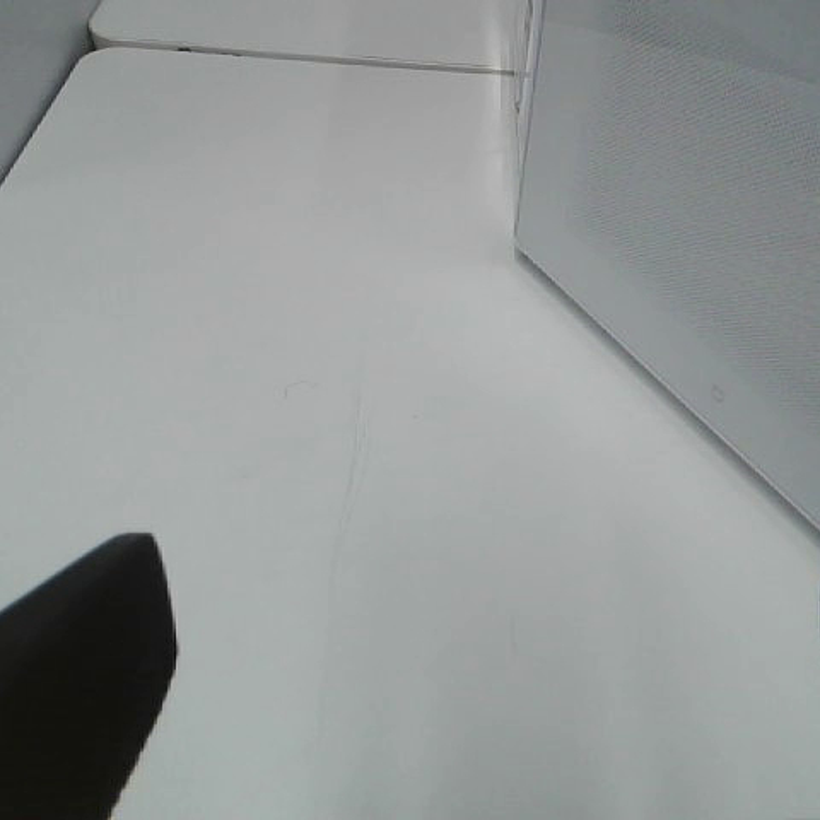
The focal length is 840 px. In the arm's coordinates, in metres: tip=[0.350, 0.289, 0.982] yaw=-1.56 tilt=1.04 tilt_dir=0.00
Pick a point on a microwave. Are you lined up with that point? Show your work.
Microwave: pixel (814, 257)
Where the gripper would land if it went straight down: below the picture
Gap right in the picture ≈ 0.136 m
Gap up in the picture ≈ 0.208 m
Picture right, in the arm's axes = (cos(yaw), sin(yaw)) = (cos(-1.56), sin(-1.56)) = (0.011, -1.000)
Picture up, in the arm's axes = (-sin(yaw), cos(yaw)) = (1.000, 0.011)
Move = gap right · picture right + gap up · picture up = 0.136 · (0.011, -1.000) + 0.208 · (1.000, 0.011) = (0.209, -0.134) m
Target = tip + move = (0.350, 0.289) + (0.209, -0.134) = (0.559, 0.155) m
Distance to move = √(0.209² + (-0.134)²) = 0.248 m
Lined up (within 0.02 m)? 0.248 ≥ 0.02, so no
